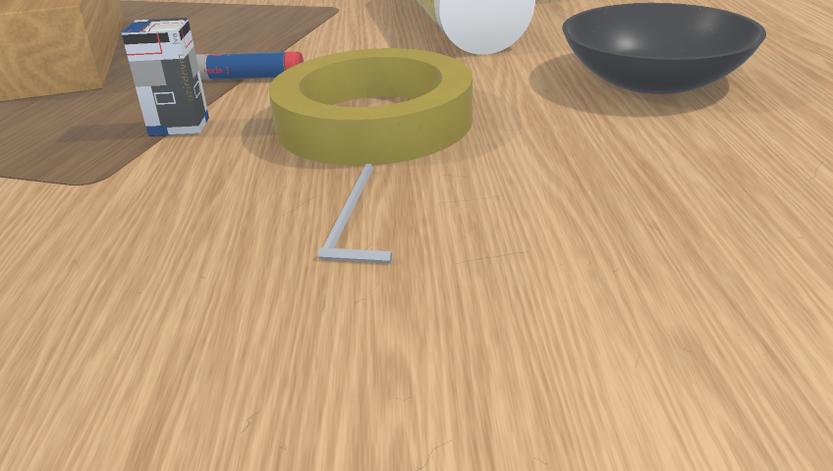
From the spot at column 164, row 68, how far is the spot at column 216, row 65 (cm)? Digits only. 8.6
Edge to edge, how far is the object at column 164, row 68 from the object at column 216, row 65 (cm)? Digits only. 5.9
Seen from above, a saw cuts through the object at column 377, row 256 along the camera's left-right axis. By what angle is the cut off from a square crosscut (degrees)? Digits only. 12
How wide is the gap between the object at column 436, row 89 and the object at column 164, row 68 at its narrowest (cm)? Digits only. 4.0
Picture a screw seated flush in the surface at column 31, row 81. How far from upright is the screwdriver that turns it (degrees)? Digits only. 90
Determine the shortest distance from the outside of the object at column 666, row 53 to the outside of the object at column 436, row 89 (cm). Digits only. 6.2
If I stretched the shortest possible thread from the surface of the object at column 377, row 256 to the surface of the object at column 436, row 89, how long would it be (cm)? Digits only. 0.6
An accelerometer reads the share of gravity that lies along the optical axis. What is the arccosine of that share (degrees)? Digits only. 58
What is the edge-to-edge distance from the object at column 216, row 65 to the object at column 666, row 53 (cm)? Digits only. 16.1
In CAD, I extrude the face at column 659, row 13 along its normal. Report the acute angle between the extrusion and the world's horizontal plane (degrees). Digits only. 27
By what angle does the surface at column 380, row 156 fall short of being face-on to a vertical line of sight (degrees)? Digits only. 90
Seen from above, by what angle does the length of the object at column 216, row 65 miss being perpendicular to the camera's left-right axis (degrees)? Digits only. 85
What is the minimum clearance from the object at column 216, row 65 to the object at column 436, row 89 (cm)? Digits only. 3.3
